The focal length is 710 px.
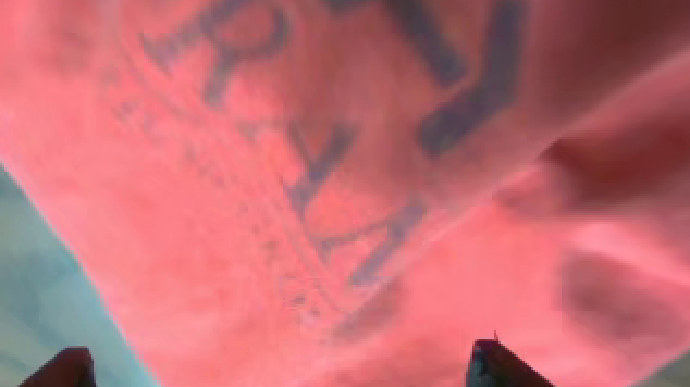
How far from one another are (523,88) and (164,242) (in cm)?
10.9

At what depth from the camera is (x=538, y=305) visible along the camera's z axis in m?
0.189

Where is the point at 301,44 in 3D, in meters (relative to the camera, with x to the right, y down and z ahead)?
(-0.010, -0.035, 0.164)

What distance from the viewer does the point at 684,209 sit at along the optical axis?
0.556 feet

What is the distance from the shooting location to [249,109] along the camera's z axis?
0.174 meters

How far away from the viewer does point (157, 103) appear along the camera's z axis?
0.588 feet

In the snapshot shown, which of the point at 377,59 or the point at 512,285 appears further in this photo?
the point at 512,285

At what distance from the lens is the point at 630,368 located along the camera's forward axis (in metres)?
0.199

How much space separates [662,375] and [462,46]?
11.2cm

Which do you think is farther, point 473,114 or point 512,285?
point 512,285

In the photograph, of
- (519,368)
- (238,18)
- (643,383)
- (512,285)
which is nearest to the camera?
(519,368)

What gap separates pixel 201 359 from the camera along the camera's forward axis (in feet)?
0.745

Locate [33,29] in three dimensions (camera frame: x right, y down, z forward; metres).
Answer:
(-0.083, -0.043, 0.178)

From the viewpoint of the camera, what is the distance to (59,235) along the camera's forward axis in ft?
0.716

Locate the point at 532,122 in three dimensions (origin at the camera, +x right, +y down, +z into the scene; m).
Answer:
(0.042, -0.016, 0.164)

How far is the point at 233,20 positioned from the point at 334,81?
0.091 ft

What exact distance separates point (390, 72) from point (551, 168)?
44mm

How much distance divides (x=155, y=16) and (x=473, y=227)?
3.72 inches

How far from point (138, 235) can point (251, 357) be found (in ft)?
0.170

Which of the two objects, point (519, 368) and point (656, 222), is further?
point (656, 222)

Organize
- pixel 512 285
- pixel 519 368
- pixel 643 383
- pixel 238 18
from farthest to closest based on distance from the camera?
pixel 643 383 → pixel 512 285 → pixel 238 18 → pixel 519 368

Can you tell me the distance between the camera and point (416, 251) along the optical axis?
18.5 centimetres

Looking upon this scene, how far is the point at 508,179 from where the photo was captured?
172 millimetres
